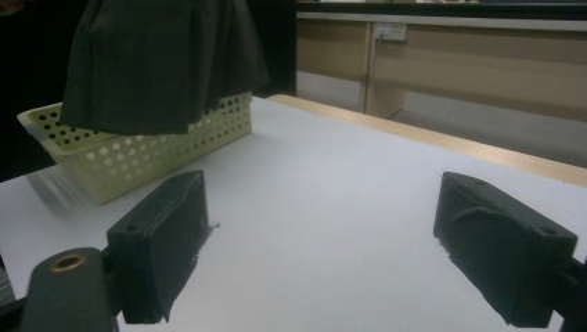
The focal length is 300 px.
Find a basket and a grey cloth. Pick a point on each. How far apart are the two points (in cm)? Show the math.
Basket: pixel (112, 162), depth ≈ 37.0 cm
Grey cloth: pixel (168, 54), depth ≈ 34.5 cm
Gap in the image plane ≈ 14.7 cm
Depth gap = 37.0 - 34.5 = 2.5 cm
Distance = √(gap in the image plane² + depth gap²) = √(14.7² + 2.5²) = 14.9 cm
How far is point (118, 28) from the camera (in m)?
0.322
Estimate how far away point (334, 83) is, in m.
2.078
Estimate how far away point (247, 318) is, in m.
0.245
